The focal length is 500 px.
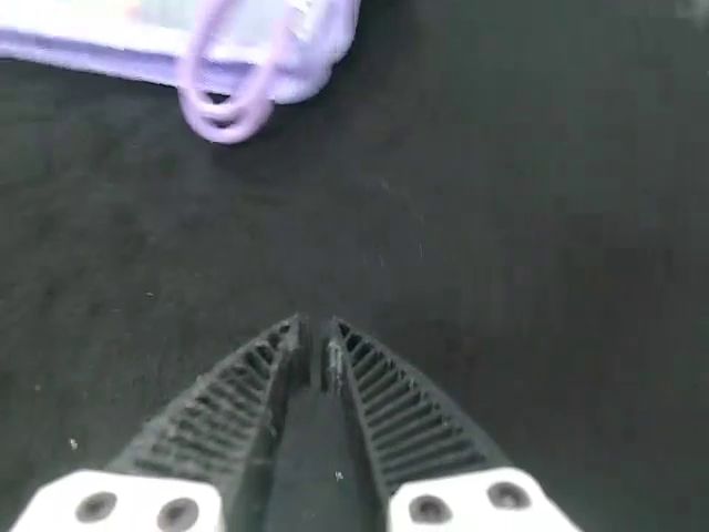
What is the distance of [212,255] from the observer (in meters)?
0.185

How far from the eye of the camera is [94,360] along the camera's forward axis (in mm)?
169

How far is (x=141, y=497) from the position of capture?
7.3 centimetres

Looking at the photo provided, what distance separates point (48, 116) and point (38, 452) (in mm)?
125

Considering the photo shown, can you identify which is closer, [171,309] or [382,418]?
[382,418]

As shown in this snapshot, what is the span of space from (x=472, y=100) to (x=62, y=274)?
0.578ft

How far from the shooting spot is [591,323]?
19.0cm

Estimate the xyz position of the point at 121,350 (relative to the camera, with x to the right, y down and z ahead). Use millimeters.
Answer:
(-83, 29, 171)

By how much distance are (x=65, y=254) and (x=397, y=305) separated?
0.120 m

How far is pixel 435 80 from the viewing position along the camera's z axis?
8.68 inches

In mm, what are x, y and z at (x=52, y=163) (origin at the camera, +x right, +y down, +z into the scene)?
(-118, -39, 189)

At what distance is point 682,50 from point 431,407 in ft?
0.796

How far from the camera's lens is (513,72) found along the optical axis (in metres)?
0.226

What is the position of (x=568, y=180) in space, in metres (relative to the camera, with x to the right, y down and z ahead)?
(0.086, -0.036, 0.210)

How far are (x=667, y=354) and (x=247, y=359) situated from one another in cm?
16.0

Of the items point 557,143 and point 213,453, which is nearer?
point 213,453

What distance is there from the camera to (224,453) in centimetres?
8.8

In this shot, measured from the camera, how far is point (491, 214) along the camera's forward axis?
201mm

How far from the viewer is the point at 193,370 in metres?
0.171

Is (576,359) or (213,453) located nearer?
(213,453)

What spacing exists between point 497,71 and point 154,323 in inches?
7.04
